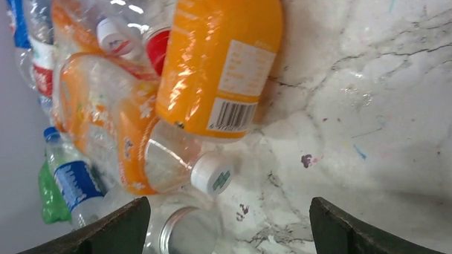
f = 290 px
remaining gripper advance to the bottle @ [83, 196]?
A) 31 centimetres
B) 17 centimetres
B)
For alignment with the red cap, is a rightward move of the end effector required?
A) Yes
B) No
B)
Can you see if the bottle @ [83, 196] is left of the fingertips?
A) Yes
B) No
A)
